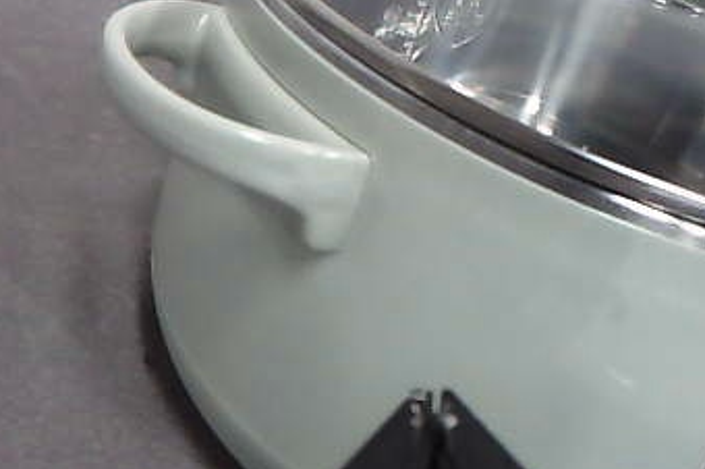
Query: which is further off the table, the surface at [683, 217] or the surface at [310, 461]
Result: It's the surface at [683, 217].
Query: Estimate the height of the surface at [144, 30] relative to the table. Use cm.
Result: It's 11.8 cm up.
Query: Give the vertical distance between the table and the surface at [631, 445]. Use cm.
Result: Its height is 8.5 cm.
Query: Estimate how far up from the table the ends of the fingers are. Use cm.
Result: I'd estimate 12.4 cm.
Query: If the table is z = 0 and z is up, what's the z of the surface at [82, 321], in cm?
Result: Its height is 0.0 cm.
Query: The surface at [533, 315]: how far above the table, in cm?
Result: Its height is 10.6 cm.
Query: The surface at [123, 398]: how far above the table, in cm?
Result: Its height is 0.0 cm.
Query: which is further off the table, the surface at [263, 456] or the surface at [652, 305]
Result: The surface at [652, 305] is higher.
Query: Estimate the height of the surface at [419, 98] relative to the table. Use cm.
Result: It's 13.7 cm up.
